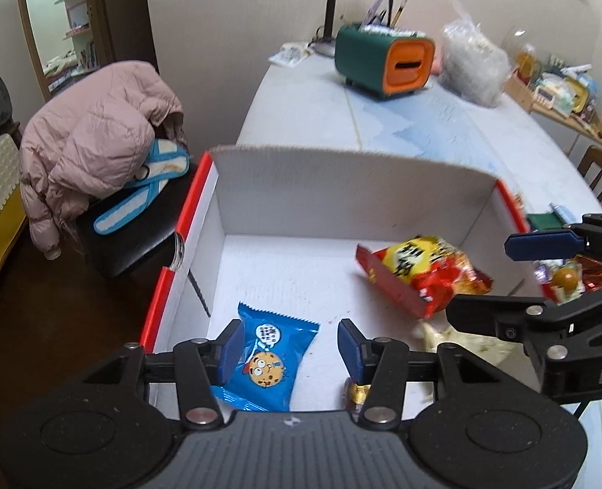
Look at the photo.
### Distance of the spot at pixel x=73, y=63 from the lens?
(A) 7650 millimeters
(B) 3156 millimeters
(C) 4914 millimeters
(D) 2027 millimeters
(D) 2027 millimeters

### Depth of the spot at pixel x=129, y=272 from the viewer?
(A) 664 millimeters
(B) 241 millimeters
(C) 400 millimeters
(A) 664 millimeters

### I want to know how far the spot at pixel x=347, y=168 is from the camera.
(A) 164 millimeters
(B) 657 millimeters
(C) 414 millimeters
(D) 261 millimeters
(D) 261 millimeters

